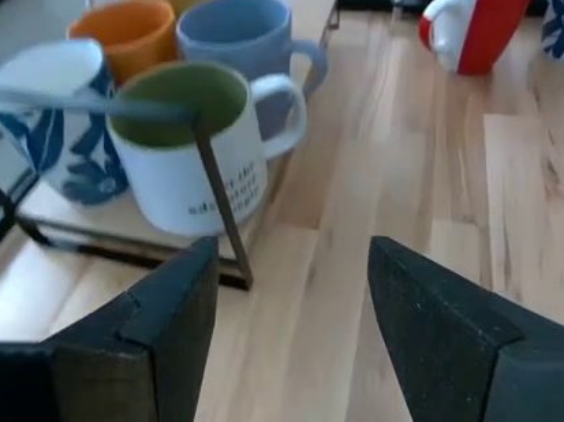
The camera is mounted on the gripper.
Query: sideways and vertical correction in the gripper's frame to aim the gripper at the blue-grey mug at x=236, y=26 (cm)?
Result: 3.0 cm left / 5.0 cm up.
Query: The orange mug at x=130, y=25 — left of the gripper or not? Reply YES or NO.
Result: YES.
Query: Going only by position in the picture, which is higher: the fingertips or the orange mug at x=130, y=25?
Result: The orange mug at x=130, y=25.
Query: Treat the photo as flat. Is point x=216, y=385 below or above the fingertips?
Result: Below.
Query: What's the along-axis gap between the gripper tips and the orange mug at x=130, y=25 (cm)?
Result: Around 30.0 cm.
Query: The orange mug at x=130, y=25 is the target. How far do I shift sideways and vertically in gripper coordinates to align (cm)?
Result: 12.1 cm left / 5.2 cm up.
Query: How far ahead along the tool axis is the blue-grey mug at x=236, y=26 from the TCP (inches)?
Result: Around 11.6 in.
